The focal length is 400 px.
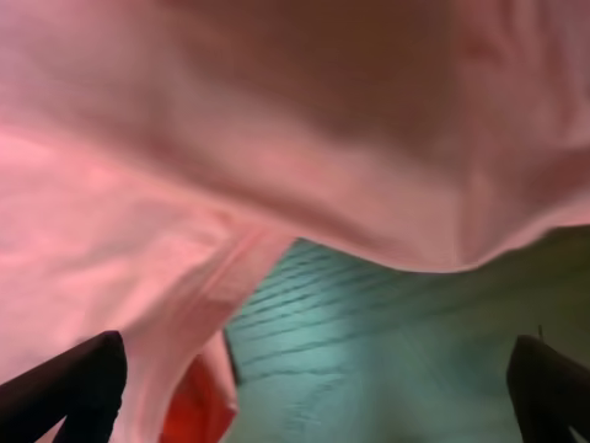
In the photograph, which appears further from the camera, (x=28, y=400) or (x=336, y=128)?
(x=336, y=128)

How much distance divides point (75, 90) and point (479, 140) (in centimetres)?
15.4

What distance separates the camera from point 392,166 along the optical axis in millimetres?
156

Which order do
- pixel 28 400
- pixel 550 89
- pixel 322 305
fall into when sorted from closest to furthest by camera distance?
pixel 28 400 → pixel 550 89 → pixel 322 305

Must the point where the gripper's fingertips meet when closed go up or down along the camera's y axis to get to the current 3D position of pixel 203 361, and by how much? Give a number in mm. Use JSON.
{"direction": "down", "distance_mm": 30}

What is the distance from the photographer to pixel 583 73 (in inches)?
5.60

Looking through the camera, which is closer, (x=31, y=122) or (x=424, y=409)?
(x=31, y=122)

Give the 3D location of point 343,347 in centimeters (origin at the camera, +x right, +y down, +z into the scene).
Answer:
(2.3, 5.8, 18.4)

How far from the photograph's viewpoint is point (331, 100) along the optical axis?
0.150 m

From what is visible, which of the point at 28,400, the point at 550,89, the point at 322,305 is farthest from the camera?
the point at 322,305

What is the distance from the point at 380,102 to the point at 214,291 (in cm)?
10.4

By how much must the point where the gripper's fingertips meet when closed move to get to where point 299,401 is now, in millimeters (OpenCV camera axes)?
(-3, 54, 100)

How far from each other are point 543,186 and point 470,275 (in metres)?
0.047

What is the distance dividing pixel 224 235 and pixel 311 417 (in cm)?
10.3

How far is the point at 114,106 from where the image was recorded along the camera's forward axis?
15.2 cm

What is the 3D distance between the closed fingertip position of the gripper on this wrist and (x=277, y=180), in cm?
8.3

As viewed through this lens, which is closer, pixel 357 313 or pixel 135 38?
pixel 135 38

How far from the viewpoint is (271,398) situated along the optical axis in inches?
7.68

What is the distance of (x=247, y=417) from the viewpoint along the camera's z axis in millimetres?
199

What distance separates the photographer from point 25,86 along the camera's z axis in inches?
5.83

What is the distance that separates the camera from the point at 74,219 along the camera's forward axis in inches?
6.58

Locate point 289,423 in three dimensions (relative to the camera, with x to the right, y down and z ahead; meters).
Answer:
(-0.003, 0.101, 0.199)

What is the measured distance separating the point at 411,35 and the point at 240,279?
11.8 cm

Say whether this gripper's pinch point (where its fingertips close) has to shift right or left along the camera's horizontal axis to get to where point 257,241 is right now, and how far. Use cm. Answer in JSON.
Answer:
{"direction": "left", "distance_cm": 2.1}

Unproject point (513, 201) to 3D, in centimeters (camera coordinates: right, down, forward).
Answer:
(9.0, -0.8, 15.9)

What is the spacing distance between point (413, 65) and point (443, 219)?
0.062 metres

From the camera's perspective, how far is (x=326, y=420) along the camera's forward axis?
198 mm
